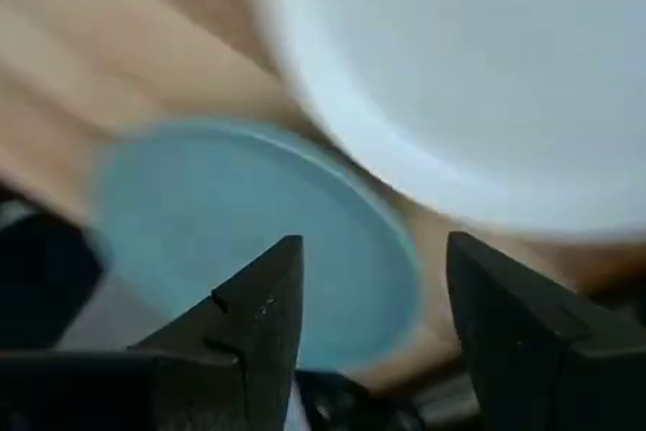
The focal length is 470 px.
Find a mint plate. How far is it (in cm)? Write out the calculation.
Pixel: (238, 224)
Opposite edges: (98, 176), (416, 293)
Size in pixels = √((416 − 98)² + (293 − 176)²) = 339 px
Real size ≈ 17.5 cm
Depth = focal length × real size ÷ size in pixels = 470 × 17.5 ÷ 339 = 24.3 cm
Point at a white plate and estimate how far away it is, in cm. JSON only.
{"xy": [511, 58], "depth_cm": 15.3}
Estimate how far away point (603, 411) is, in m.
0.054
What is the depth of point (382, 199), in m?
0.197
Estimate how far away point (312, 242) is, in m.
0.235
